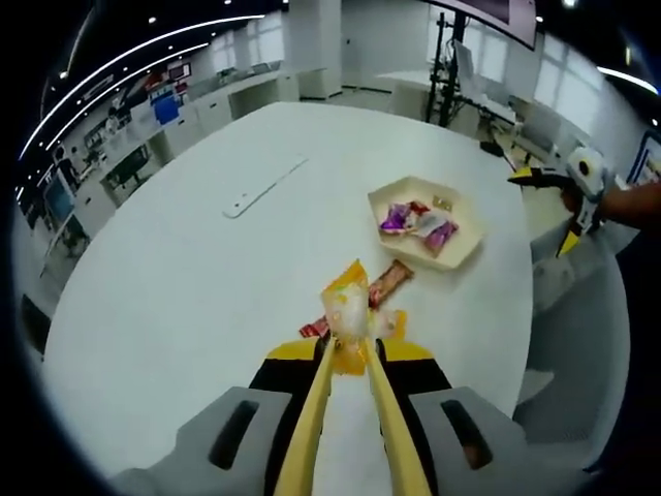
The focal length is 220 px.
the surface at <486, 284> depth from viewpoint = 11.7 inches.
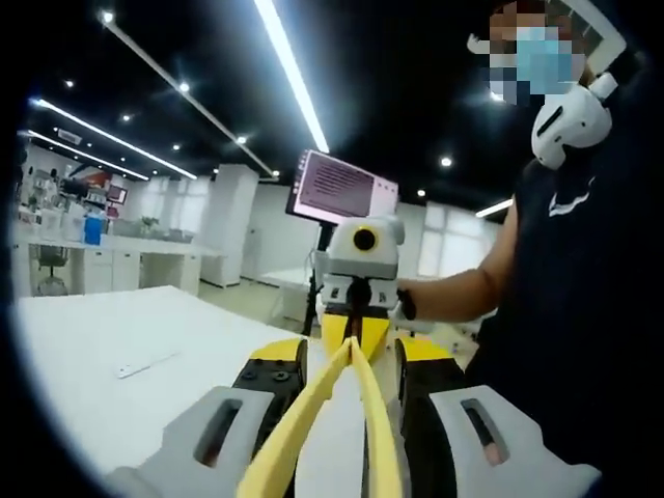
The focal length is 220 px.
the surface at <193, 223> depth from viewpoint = 168.8 inches.
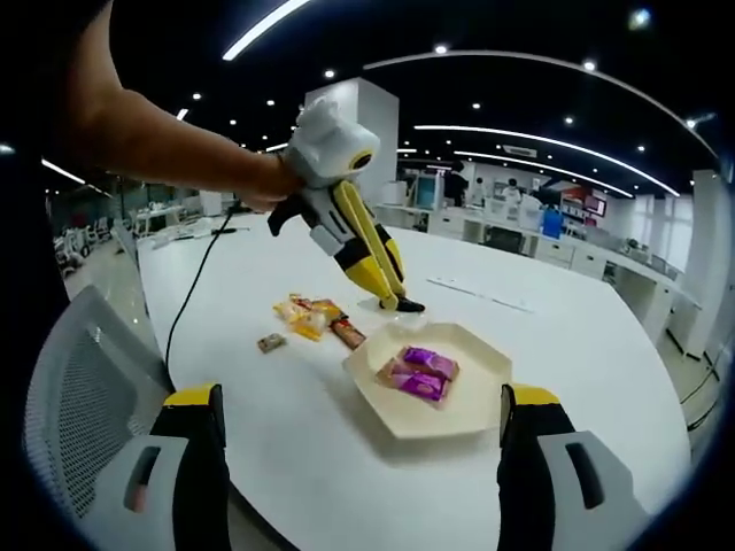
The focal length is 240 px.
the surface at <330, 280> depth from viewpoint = 23.1 inches.
